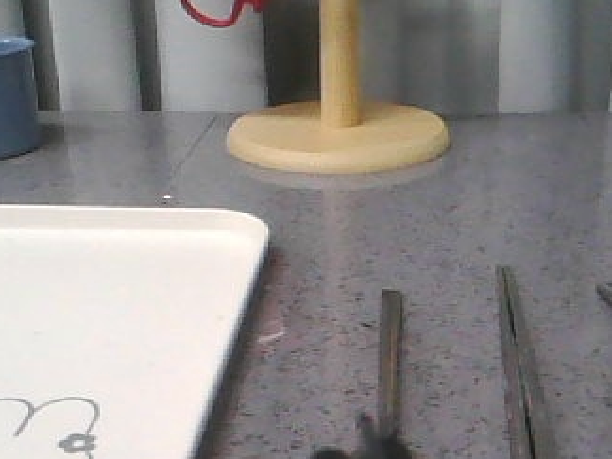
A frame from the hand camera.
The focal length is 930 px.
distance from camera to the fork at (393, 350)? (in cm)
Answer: It's 34.5 centimetres away.
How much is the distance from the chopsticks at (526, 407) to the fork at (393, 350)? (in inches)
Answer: Straight line: 2.3 inches.
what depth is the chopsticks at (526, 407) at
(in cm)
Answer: Its depth is about 30.7 centimetres.
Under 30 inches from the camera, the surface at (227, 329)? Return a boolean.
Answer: true
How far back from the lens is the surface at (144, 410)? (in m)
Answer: I'd estimate 0.311 metres.
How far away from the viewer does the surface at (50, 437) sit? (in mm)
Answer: Depth: 299 millimetres.
